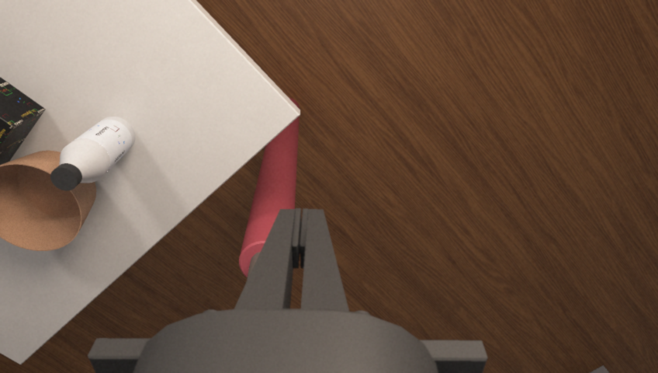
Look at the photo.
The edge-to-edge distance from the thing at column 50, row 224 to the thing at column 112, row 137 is 3.7 centimetres.
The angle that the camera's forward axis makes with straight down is 26°.
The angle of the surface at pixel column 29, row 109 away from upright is 0°.
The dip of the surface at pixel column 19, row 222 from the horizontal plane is 81°.
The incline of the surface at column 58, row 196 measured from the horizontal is 0°.
